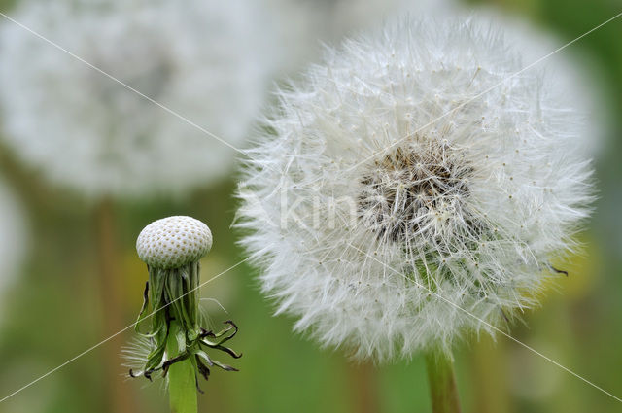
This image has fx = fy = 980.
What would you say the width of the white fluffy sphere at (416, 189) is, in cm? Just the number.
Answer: 4.6
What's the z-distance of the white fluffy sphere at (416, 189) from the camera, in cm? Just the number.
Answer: 12.2
